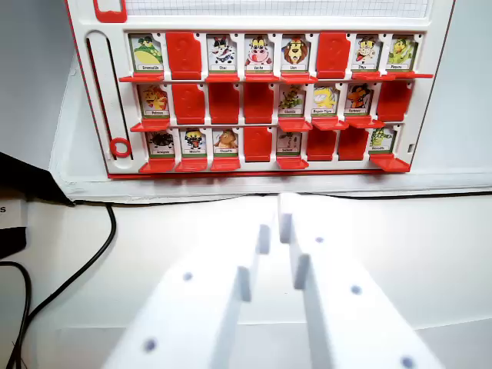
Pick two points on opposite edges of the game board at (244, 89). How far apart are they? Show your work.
Real size ≈ 31.1 cm
Opposite edges: (88, 89), (430, 89)
Apparent size = 430 - 88 = 342 px
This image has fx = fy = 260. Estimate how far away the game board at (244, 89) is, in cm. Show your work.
Depth = focal length · real size / apparent size = 260 · 31.1 / 342 = 23.6 cm
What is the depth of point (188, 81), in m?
0.235
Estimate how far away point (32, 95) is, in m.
0.265
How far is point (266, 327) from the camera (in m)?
0.244
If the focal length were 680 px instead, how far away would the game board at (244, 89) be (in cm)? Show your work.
Depth = focal length · real size / apparent size = 680 · 31.1 / 342 = 61.8 cm
